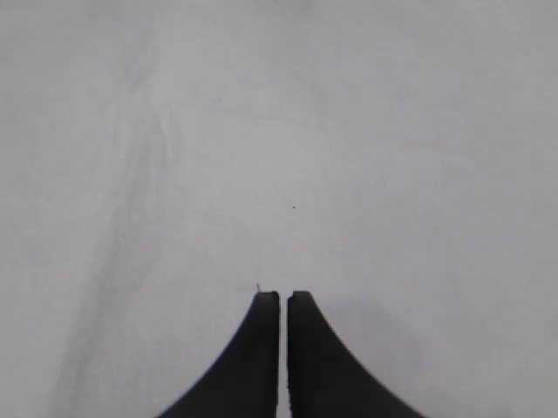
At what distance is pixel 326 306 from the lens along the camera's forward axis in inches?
7.87

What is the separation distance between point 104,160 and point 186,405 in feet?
0.66

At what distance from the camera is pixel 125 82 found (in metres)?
0.28

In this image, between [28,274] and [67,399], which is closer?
[67,399]

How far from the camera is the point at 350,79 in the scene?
30.2 cm

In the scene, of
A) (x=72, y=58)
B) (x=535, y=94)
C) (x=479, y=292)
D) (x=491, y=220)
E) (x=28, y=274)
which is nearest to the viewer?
(x=28, y=274)

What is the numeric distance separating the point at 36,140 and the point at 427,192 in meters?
0.23

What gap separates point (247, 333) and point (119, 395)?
11.4cm

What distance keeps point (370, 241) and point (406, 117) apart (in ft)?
0.34

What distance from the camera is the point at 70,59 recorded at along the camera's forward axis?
11.11 inches

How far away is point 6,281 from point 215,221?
0.10 m

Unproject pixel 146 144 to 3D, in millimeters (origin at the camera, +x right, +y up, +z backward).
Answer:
(-81, 26, -250)

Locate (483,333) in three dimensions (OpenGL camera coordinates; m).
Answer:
(0.095, -0.069, -0.204)

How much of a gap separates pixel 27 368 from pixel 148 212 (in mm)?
86

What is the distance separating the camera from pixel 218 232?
22.1 cm

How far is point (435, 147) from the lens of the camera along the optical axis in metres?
0.28

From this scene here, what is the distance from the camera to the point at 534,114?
30.9 centimetres

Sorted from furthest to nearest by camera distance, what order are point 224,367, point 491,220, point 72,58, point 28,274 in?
1. point 72,58
2. point 491,220
3. point 28,274
4. point 224,367

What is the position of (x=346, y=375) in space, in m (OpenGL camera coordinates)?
(0.011, -0.031, -0.072)

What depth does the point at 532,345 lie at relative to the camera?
0.671 ft

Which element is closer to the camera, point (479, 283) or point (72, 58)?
point (479, 283)

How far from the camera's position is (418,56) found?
32.8 centimetres

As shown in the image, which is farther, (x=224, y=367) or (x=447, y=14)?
(x=447, y=14)
